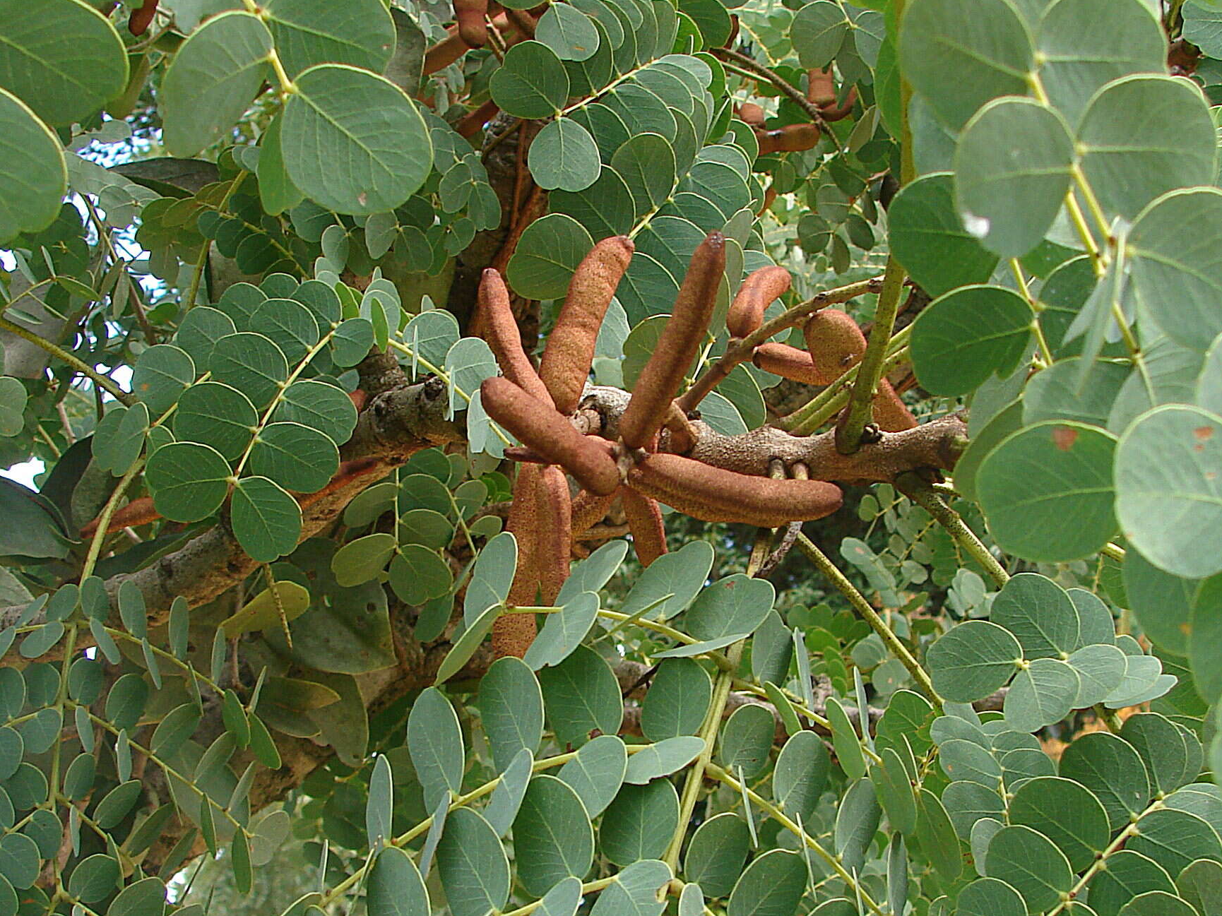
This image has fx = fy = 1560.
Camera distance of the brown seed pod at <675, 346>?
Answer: ~54.3 centimetres
